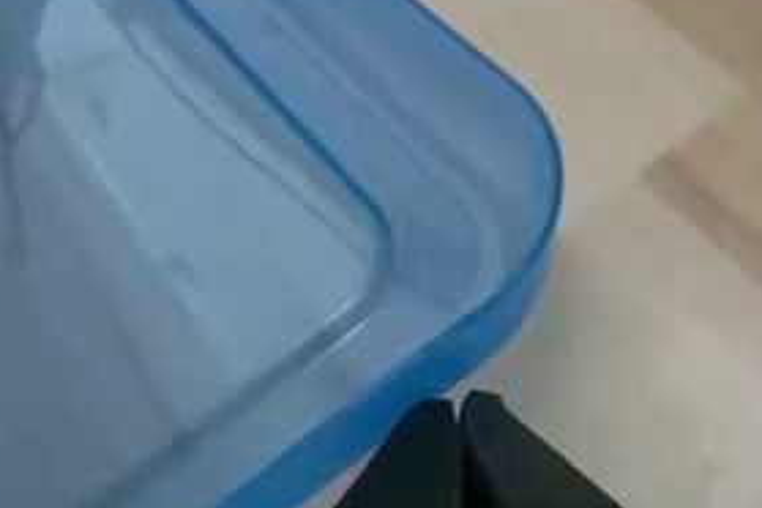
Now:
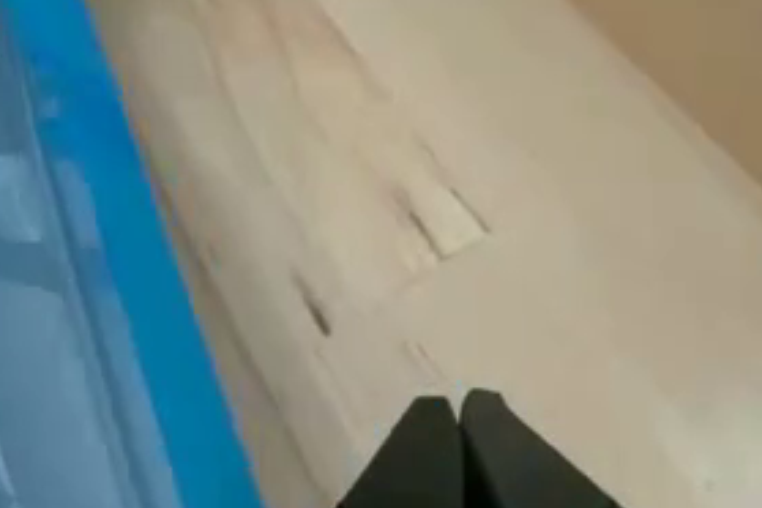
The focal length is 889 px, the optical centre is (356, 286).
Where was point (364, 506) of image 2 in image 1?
on the gripper
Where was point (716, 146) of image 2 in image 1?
out of view
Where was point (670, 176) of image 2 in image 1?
out of view
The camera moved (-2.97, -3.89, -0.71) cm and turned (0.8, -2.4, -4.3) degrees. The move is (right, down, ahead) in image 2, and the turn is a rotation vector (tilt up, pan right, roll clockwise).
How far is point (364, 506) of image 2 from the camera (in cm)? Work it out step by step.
In image 1: it moves with the camera, so can't triangulate
Depth by eye ≈ 7.5 cm
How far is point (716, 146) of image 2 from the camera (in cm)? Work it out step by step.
In image 1: out of view, so can't triangulate
Depth by eye ≈ 16.9 cm
